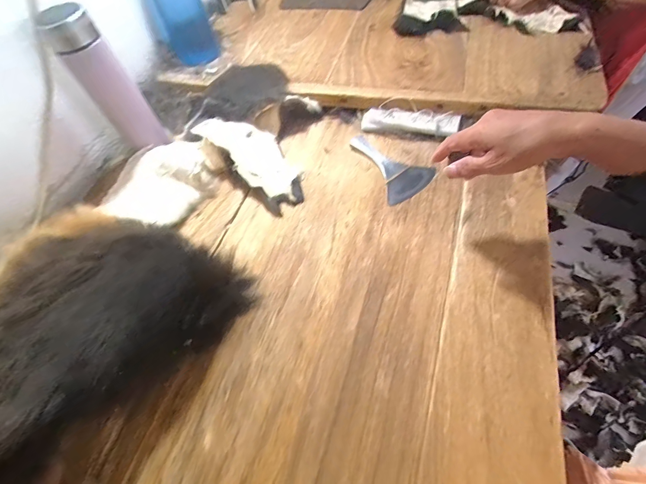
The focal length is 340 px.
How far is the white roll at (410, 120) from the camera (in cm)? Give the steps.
Endpoints: (361, 118), (460, 125)
True span: about 16.1 cm
Span in the image = sqrt((460 - 361)^2 + (125 - 118)^2) = 99 px
Distance = focal length * true span / span in the image = 340 * 16.1 / 99 = 55.3 cm
